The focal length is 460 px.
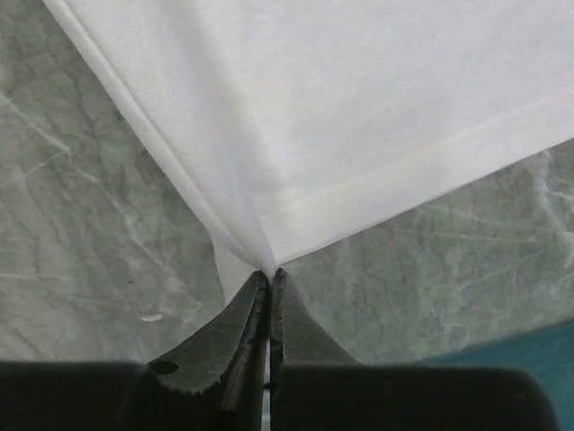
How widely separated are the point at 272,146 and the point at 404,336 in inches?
5.18

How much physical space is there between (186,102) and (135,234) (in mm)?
60

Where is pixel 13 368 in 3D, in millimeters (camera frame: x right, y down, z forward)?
(-20, 11, 34)

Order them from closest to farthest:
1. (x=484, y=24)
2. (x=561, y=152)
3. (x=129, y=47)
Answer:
(x=129, y=47), (x=484, y=24), (x=561, y=152)

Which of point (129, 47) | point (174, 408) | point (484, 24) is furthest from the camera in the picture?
point (484, 24)

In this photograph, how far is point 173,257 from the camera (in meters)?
0.20

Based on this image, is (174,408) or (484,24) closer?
(174,408)

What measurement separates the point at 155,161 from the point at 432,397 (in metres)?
0.17

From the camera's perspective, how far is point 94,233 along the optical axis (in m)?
0.19

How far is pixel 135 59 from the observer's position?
6.67 inches

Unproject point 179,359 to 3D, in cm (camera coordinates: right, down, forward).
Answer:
(-1.9, 2.5, 7.9)

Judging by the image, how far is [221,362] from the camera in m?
0.08

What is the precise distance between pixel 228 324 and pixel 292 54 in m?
0.12

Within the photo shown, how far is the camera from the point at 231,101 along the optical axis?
0.18 m

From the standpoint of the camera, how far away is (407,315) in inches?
9.73

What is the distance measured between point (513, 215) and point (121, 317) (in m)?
0.20

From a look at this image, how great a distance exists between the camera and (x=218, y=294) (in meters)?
0.22

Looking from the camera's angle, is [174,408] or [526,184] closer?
[174,408]

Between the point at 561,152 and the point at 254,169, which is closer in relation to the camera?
the point at 254,169

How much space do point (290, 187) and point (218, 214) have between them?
0.03 meters

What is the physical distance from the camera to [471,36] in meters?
0.20

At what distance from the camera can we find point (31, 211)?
0.18 meters

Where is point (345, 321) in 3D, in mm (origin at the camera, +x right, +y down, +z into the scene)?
(31, 55, 239)
